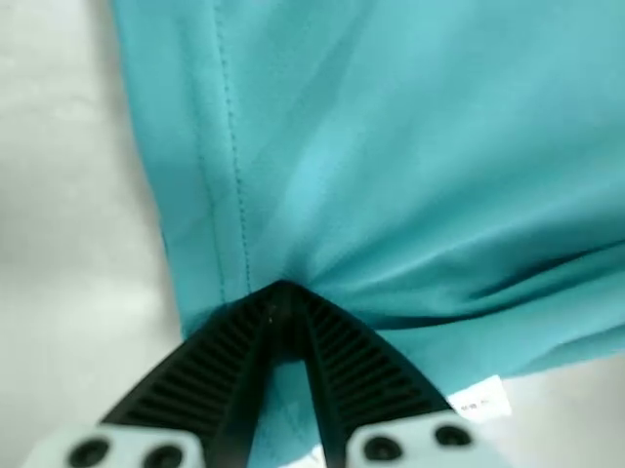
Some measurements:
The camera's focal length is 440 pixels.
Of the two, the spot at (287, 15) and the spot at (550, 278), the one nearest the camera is the spot at (287, 15).
